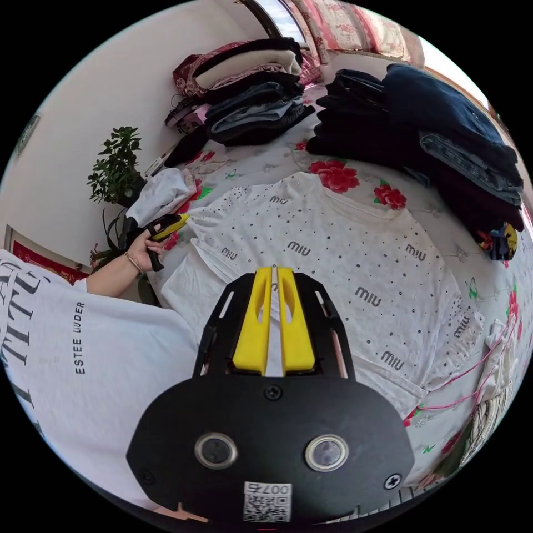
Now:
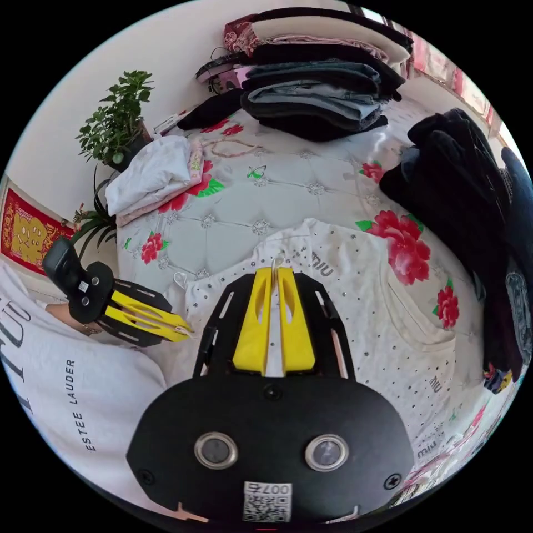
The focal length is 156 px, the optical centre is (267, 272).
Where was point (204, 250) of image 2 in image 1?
[209, 223]
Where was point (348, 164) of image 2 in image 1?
[286, 148]
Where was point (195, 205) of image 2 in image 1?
[197, 204]
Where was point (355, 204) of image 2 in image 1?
[294, 167]
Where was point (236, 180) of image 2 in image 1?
[219, 182]
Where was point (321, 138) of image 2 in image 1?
[266, 140]
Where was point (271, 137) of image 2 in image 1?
[234, 152]
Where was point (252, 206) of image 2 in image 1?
[233, 191]
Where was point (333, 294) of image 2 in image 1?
[290, 211]
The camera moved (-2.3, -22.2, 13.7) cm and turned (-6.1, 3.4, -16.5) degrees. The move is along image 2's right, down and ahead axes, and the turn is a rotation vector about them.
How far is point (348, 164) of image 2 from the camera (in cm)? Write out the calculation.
Match in image 1: (286, 148)
Lens distortion: too large to triangulate
Depth by eye ≈ 33.6 cm
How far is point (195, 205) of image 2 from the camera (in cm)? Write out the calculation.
Match in image 1: (197, 204)
Lens distortion: too large to triangulate
Depth by eye ≈ 37.5 cm
